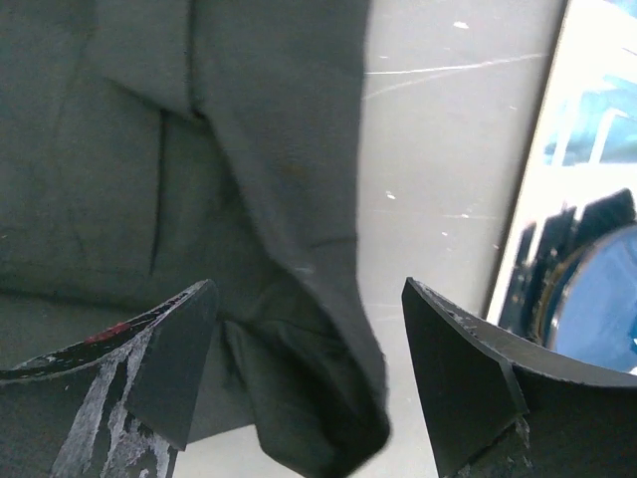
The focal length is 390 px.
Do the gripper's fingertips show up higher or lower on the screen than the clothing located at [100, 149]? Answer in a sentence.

In the photo, the gripper's fingertips appear lower than the clothing located at [100, 149].

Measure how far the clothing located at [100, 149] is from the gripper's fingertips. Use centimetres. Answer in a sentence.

Distance from the claw tips to the clothing located at [100, 149] is estimated at 12.1 centimeters.

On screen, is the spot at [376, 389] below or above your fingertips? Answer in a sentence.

In the image, the spot at [376, 389] is below the fingertips.

